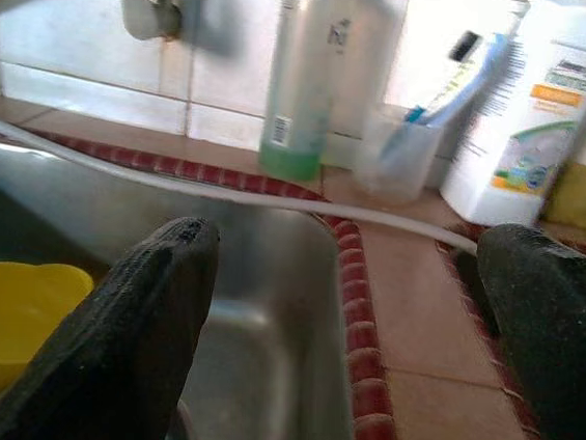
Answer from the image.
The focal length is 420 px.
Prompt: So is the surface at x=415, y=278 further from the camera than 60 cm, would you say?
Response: no

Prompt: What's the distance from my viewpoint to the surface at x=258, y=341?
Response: 39.3 cm

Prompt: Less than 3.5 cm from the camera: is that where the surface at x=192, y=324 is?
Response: no

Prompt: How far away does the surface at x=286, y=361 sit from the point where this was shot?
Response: 36.4 cm

